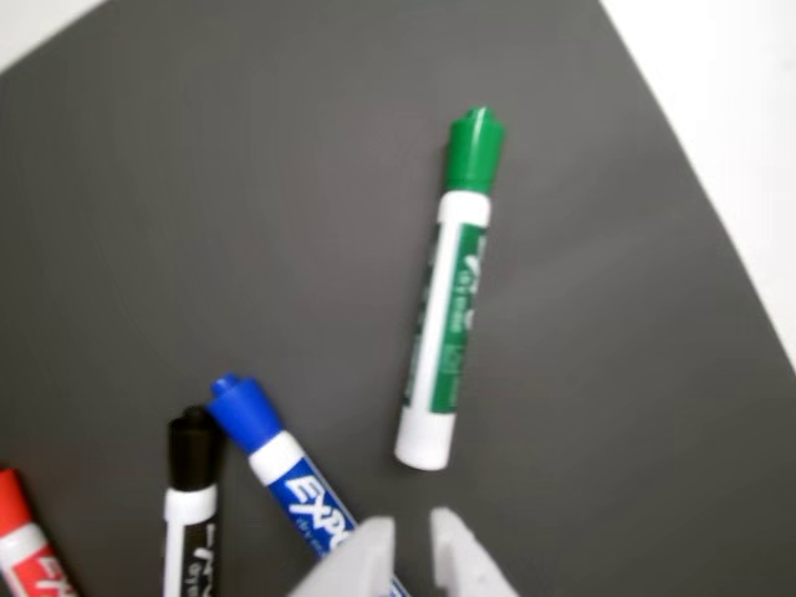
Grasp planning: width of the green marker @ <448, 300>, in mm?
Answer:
A grasp on the green marker @ <448, 300> requires a jaw opening of about 18 millimetres.
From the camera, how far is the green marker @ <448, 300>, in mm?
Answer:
The green marker @ <448, 300> is at a depth of 155 millimetres.
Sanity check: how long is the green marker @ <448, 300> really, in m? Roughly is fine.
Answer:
Measured end to end, the green marker @ <448, 300> is approximately 0.13 metres.
